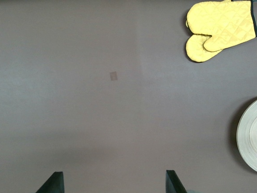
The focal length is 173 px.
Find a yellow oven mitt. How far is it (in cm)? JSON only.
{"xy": [218, 29], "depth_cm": 58.0}
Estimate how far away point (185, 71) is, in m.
0.612
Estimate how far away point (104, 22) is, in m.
0.600
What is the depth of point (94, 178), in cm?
63.0
